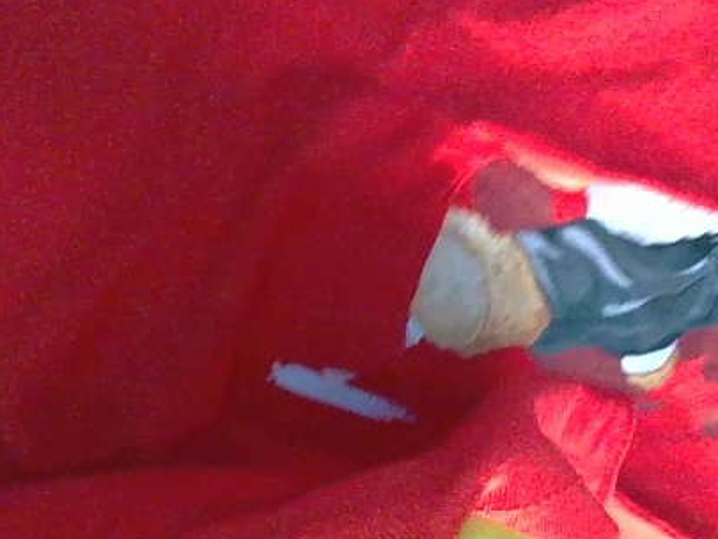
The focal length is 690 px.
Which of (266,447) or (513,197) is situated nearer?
(266,447)

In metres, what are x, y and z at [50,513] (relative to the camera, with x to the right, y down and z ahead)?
(-0.097, 0.078, 0.226)

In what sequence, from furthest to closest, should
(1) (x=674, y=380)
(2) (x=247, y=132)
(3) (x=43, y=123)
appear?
(1) (x=674, y=380)
(2) (x=247, y=132)
(3) (x=43, y=123)

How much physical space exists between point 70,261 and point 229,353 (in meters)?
0.060

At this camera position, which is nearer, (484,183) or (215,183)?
(215,183)

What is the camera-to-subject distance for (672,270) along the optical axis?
32.1 centimetres

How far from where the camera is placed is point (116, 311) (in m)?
0.239

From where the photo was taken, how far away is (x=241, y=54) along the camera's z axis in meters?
0.254

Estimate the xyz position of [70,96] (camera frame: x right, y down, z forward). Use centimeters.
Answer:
(-9.2, -5.5, 23.5)

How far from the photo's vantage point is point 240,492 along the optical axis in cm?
24.2

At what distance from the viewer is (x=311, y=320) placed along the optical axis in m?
0.262

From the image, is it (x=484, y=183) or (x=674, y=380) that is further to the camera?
(x=674, y=380)

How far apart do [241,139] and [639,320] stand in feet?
0.645

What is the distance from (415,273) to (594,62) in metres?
0.125

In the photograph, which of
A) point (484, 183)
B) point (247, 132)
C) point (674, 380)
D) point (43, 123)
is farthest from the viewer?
point (674, 380)

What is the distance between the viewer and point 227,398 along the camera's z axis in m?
0.253

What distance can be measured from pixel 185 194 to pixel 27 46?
0.210 feet

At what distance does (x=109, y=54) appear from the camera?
0.239 m

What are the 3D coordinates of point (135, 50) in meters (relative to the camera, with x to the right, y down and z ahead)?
(-0.074, -0.073, 0.242)

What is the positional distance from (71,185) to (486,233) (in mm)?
155

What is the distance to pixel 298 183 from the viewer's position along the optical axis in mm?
259

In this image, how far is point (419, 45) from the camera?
0.890ft

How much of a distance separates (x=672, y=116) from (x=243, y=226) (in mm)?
208
